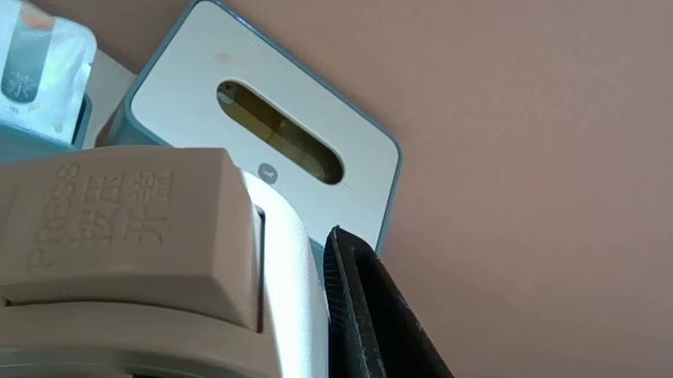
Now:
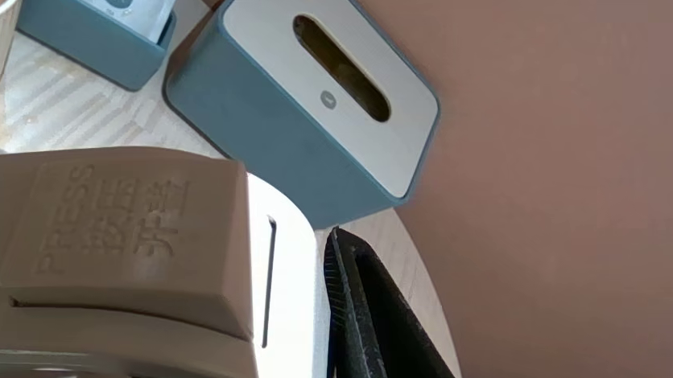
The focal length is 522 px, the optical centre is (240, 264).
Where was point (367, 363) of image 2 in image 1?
on the gripper
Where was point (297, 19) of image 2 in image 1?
[222, 86]
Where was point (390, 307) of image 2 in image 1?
on the gripper
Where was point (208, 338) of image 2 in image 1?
moved
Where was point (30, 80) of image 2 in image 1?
out of view
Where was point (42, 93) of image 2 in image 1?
out of view
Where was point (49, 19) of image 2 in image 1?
out of view
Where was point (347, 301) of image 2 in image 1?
on the gripper
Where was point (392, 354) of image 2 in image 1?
on the gripper
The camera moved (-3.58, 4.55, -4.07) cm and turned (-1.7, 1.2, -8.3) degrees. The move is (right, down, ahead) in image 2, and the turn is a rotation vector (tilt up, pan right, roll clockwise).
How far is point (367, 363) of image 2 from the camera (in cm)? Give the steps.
Match in image 1: it moves with the camera, so can't triangulate
Depth ≈ 8.5 cm
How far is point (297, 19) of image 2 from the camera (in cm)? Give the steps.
Match in image 1: (222, 86)
Lens distortion: small
With the camera's turn undone = (222, 86) rotated by (1.7, -1.2, 8.3) degrees = (238, 67)
Disparity in x = 238 - 297 = -59 px
Pixels from centre = 238 - 240 = -2 px
Depth = (focal length × move right - pixels from centre × move ahead) / disparity = (522 × (-3.58) - (-2) × (-4.07)) / (-59) = (-1868.76 - 8.14) / (-59) = -1876.9 / (-59) = 31.8 cm
